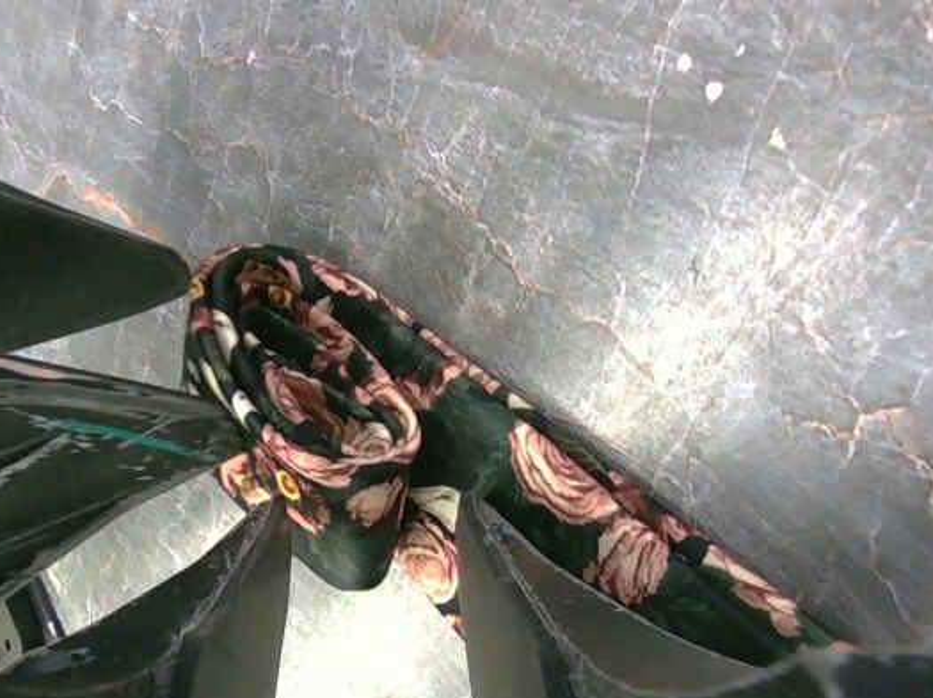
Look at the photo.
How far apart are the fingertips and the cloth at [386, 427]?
0.018 meters

